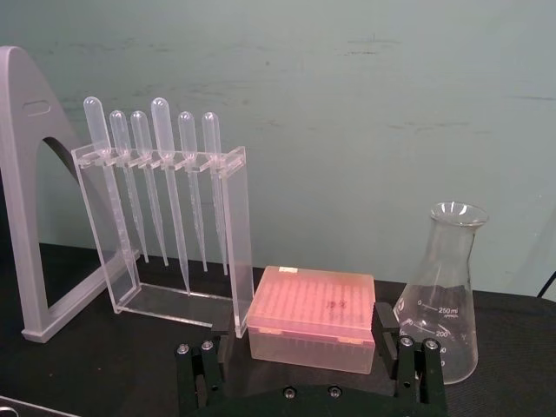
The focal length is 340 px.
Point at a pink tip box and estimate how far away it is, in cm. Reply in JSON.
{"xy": [309, 317], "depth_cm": 30.5}
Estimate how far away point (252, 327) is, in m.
0.31
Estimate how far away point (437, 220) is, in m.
0.27
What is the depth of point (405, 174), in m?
0.67
